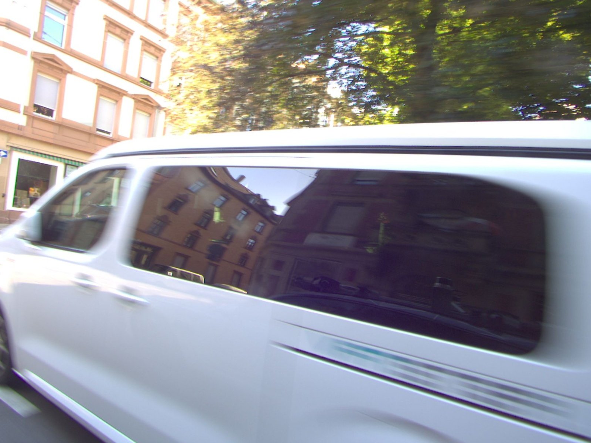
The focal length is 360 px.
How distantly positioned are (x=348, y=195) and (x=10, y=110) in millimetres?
19569

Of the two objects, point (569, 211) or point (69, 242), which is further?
point (69, 242)

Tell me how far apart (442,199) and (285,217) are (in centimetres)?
58

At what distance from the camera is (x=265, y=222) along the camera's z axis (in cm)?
152

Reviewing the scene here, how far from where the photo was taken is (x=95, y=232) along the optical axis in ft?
7.70

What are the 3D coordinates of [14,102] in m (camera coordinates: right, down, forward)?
(-12.42, -5.06, 15.79)

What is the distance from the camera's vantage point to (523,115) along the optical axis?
3.39 feet

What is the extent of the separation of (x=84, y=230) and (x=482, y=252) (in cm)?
245

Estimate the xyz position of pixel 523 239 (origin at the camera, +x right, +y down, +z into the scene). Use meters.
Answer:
(0.66, 0.05, 1.08)

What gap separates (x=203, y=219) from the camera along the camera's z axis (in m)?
1.71

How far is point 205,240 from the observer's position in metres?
1.65

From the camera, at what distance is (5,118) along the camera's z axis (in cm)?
1554

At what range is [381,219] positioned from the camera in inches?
54.1

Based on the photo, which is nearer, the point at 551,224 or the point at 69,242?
the point at 551,224

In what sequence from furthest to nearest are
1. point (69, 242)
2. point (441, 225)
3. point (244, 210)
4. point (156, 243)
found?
point (69, 242), point (156, 243), point (244, 210), point (441, 225)

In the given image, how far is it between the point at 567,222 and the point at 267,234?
37.7 inches

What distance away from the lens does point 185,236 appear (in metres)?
1.83

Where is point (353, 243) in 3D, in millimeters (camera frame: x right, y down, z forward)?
(204, 77, 1307)

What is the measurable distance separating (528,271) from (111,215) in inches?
77.0

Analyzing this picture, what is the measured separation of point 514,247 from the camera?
1134mm

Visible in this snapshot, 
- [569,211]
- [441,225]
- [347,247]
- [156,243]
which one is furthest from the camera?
[156,243]

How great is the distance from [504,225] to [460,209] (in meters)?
0.13

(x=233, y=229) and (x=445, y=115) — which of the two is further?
(x=233, y=229)
